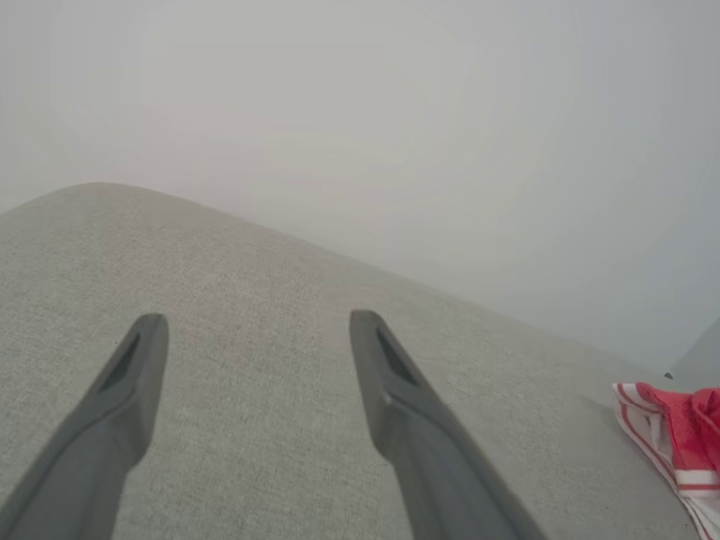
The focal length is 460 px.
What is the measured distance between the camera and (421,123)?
0.639 meters

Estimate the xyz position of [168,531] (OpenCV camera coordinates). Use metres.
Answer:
(-0.084, 0.117, 0.196)

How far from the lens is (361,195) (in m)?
0.695

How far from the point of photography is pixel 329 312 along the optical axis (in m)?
0.370

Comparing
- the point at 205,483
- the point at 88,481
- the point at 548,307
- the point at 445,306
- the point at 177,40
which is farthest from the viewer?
the point at 548,307

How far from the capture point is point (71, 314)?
0.881 feet

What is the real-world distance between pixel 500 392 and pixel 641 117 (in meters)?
0.452

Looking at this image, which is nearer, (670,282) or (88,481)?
(88,481)

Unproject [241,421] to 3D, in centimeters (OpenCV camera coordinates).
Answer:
(-6.5, 8.4, 25.0)

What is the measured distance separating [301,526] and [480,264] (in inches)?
22.52

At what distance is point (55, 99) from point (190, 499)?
2.325 ft

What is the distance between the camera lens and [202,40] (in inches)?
23.47

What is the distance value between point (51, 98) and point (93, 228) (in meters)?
0.455

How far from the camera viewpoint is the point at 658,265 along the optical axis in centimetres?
72.2

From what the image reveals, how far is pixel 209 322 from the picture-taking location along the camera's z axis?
1.003 ft

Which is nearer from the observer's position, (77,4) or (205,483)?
(205,483)

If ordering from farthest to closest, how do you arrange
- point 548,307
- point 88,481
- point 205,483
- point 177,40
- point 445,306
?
point 548,307 > point 177,40 > point 445,306 > point 205,483 > point 88,481

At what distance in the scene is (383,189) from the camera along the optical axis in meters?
0.689

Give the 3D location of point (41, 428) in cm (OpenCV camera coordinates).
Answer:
(-15.6, 8.0, 20.5)

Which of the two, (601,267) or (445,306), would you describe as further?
(601,267)

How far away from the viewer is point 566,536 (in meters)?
0.275

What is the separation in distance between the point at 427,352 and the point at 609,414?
0.145 metres

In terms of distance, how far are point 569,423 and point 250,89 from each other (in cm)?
53.9
